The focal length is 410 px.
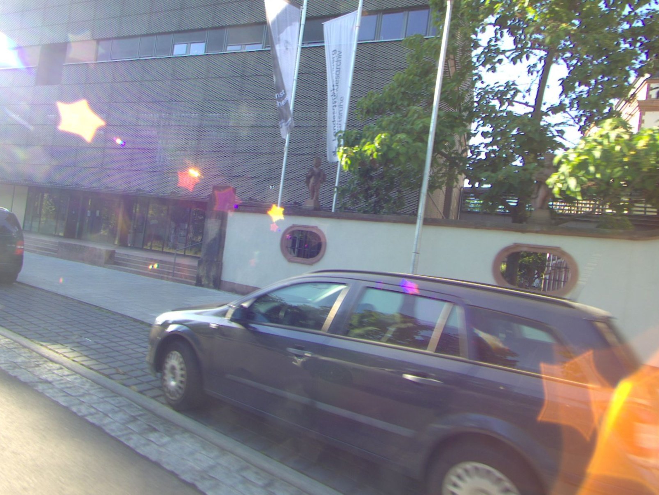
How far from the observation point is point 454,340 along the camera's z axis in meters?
2.82

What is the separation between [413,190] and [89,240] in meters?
18.7

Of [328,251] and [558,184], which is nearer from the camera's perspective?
[558,184]

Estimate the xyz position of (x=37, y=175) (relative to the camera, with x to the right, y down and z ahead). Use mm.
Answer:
(-16534, -3932, 22877)

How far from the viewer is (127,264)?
49.0 feet

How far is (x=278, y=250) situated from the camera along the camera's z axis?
11.2 metres

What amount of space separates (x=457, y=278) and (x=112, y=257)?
1230 cm

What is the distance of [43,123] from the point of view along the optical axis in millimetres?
23001

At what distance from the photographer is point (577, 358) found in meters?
2.34

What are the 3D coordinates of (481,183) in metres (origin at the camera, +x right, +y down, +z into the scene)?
(3.26, -1.32, 8.81)

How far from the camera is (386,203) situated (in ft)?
40.8

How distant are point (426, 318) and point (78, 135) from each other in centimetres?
2458

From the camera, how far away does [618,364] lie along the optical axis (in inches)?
91.6

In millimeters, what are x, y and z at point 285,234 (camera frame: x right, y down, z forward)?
(-1187, -338, 11037)

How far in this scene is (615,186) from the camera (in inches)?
268

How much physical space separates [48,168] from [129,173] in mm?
6186

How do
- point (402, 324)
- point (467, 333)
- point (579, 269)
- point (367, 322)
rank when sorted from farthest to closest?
1. point (579, 269)
2. point (402, 324)
3. point (367, 322)
4. point (467, 333)

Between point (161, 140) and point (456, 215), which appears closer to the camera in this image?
point (161, 140)

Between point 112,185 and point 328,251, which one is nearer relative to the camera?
point 328,251

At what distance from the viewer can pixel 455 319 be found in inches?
107

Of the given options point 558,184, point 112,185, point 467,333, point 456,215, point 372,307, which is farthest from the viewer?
point 456,215

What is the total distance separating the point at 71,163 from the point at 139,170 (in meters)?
5.07

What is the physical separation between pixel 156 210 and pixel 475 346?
24071mm
